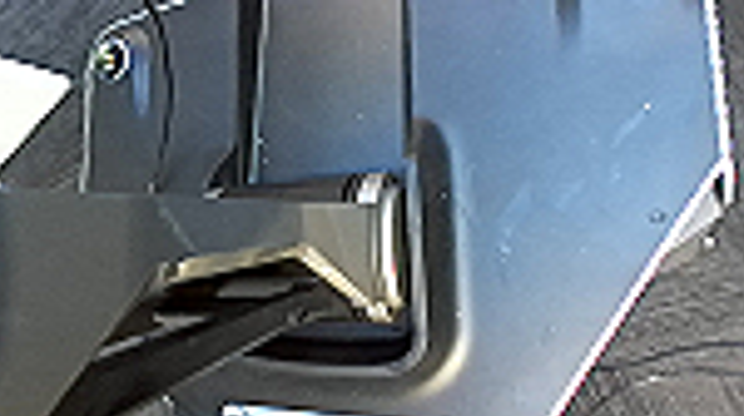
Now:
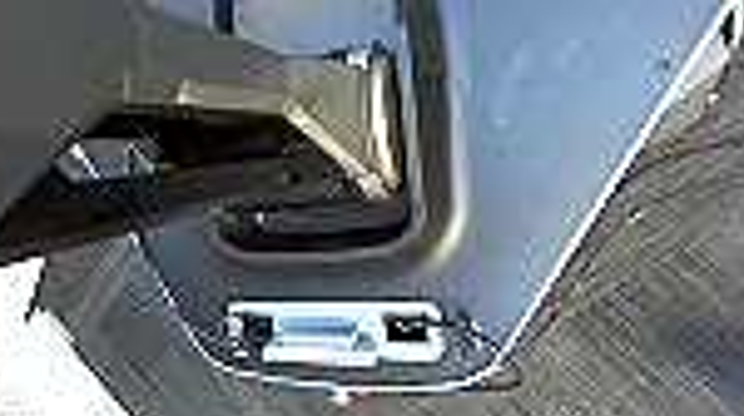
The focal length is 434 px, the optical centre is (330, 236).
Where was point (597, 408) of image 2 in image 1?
out of view
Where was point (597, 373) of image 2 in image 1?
out of view
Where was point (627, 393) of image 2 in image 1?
out of view
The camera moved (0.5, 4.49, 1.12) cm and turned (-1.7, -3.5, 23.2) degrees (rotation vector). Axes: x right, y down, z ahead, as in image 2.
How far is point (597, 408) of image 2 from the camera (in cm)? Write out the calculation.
In image 1: out of view, so can't triangulate
Depth by eye: about 63.7 cm
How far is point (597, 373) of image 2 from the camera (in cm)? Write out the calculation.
In image 1: out of view, so can't triangulate
Depth by eye: about 62.6 cm
